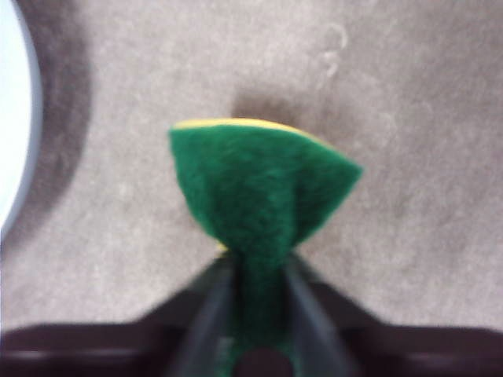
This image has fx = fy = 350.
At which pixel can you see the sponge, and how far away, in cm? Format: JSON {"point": [259, 188], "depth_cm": 11.7}
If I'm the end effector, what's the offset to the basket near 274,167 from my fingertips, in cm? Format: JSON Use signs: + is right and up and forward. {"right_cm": null, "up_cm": null, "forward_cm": null}
